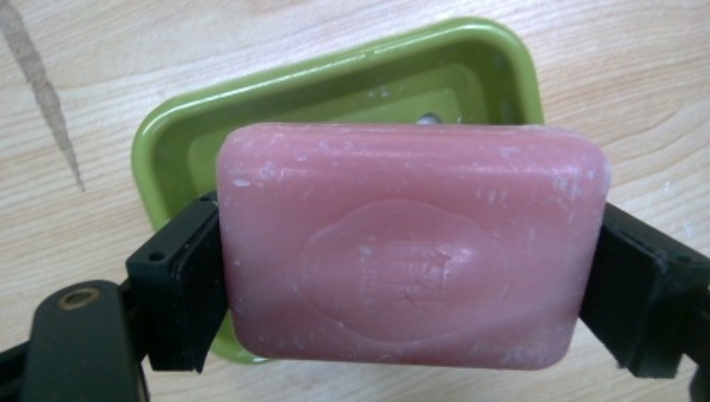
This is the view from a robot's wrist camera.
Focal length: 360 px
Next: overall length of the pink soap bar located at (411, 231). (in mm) 73
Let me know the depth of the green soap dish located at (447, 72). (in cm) 13.0
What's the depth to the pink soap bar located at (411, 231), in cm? 6.7
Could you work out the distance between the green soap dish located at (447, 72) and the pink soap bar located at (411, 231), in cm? 8.5
